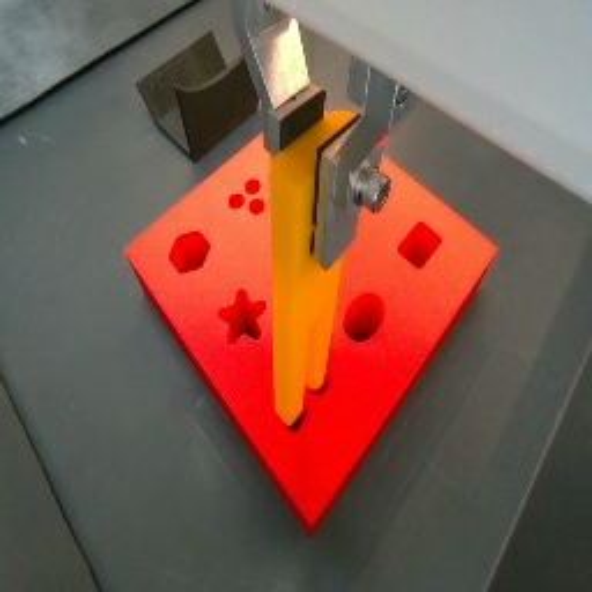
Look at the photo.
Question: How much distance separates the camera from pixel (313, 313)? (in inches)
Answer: roughly 6.9 inches

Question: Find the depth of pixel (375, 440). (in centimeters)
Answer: roughly 27.4 centimeters

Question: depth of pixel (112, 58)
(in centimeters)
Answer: roughly 52.6 centimeters

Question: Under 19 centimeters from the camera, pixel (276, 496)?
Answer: no

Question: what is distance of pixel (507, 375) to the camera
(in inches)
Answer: roughly 12.1 inches

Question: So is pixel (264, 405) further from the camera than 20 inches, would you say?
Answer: no

